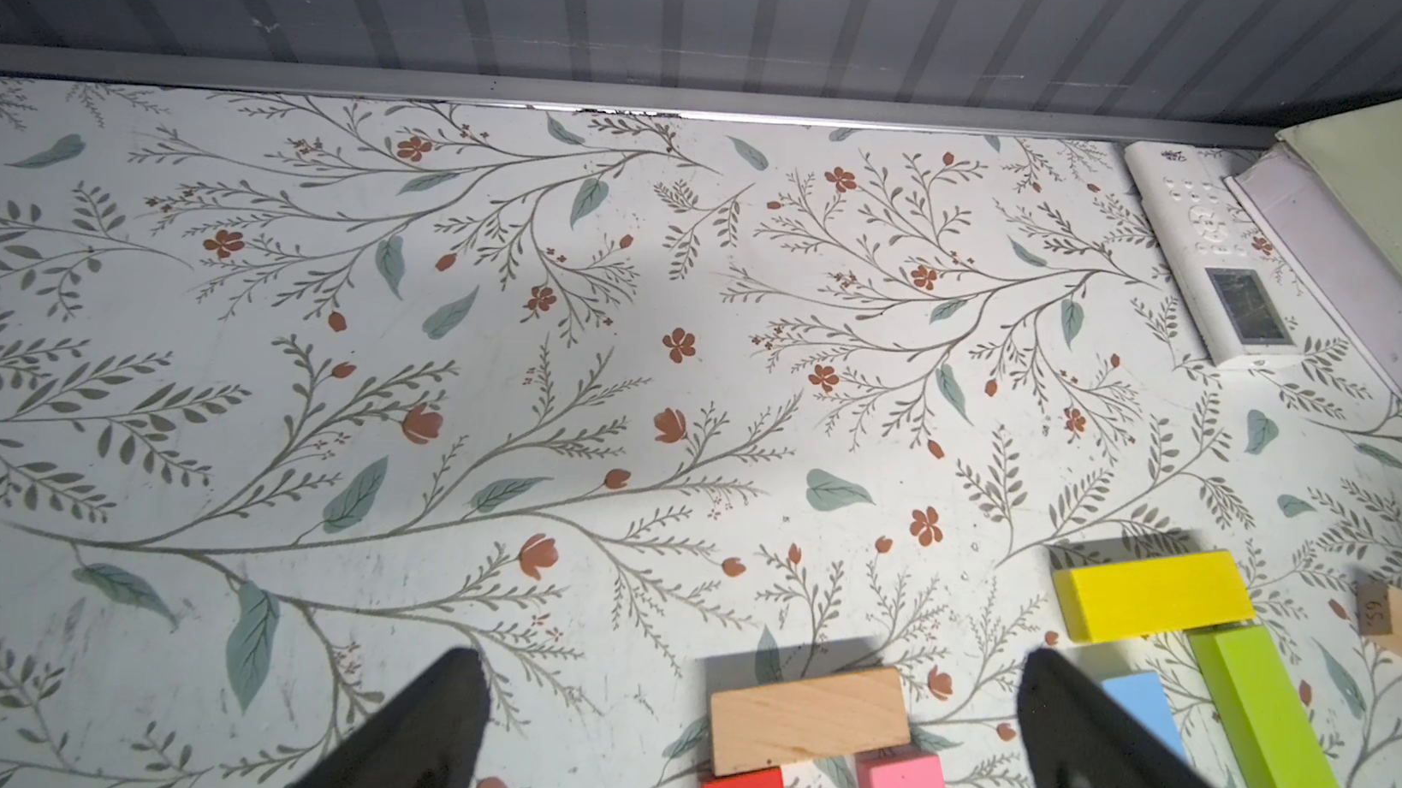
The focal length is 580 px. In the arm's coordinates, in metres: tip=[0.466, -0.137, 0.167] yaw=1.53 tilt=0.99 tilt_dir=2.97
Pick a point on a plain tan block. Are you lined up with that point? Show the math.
Plain tan block: at (832, 716)
Spot straight below the gripper: (676, 685)
Offset right in the picture: about 0.057 m
Offset up in the picture: about -0.011 m
Picture right, in the arm's axes = (cos(yaw), sin(yaw)) = (cos(1.53), sin(1.53)) = (0.041, 0.999)
Picture up, in the arm's axes = (-sin(yaw), cos(yaw)) = (-0.999, 0.041)
Move = offset right * picture right + offset up * picture up = 0.057 * (0.041, 0.999) + (-0.011) * (-0.999, 0.041) = (0.013, 0.056) m
Goal = tip + move = (0.466, -0.137) + (0.013, 0.056) = (0.479, -0.081) m
Length of the move = sqrt(0.013^2 + 0.056^2) = 0.057 m
Lined up (within 0.02 m)? 0.057 >= 0.02, so no
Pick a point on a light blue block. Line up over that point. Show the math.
Light blue block: at (1135, 690)
Spot straight below the gripper: (676, 685)
Offset right in the picture: about 0.190 m
Offset up in the picture: about -0.003 m
Picture right, in the arm's axes = (cos(yaw), sin(yaw)) = (cos(1.53), sin(1.53)) = (0.041, 0.999)
Picture up, in the arm's axes = (-sin(yaw), cos(yaw)) = (-0.999, 0.041)
Move = offset right * picture right + offset up * picture up = 0.190 * (0.041, 0.999) + (-0.003) * (-0.999, 0.041) = (0.011, 0.190) m
Goal = tip + move = (0.466, -0.137) + (0.011, 0.190) = (0.477, 0.053) m
Length of the move = sqrt(0.011^2 + 0.190^2) = 0.190 m
Already lined up (within 0.02 m)? 0.190 >= 0.02, so no
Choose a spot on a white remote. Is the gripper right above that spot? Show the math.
White remote: at (1220, 270)
Spot straight below the gripper: (676, 685)
Offset right in the picture: about 0.319 m
Offset up in the picture: about 0.206 m
Picture right, in the arm's axes = (cos(yaw), sin(yaw)) = (cos(1.53), sin(1.53)) = (0.041, 0.999)
Picture up, in the arm's axes = (-sin(yaw), cos(yaw)) = (-0.999, 0.041)
Move = offset right * picture right + offset up * picture up = 0.319 * (0.041, 0.999) + 0.206 * (-0.999, 0.041) = (-0.193, 0.327) m
Goal = tip + move = (0.466, -0.137) + (-0.193, 0.327) = (0.273, 0.190) m
Length of the move = sqrt((-0.193)^2 + 0.327^2) = 0.380 m
Lined up (within 0.02 m)? 0.380 >= 0.02, so no
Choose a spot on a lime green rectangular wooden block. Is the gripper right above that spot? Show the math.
Lime green rectangular wooden block: at (1283, 762)
Spot straight below the gripper: (676, 685)
Offset right in the picture: about 0.252 m
Offset up in the picture: about -0.029 m
Picture right, in the arm's axes = (cos(yaw), sin(yaw)) = (cos(1.53), sin(1.53)) = (0.041, 0.999)
Picture up, in the arm's axes = (-sin(yaw), cos(yaw)) = (-0.999, 0.041)
Move = offset right * picture right + offset up * picture up = 0.252 * (0.041, 0.999) + (-0.029) * (-0.999, 0.041) = (0.039, 0.251) m
Goal = tip + move = (0.466, -0.137) + (0.039, 0.251) = (0.505, 0.114) m
Length of the move = sqrt(0.039^2 + 0.251^2) = 0.254 m
Lined up (within 0.02 m)? 0.254 >= 0.02, so no
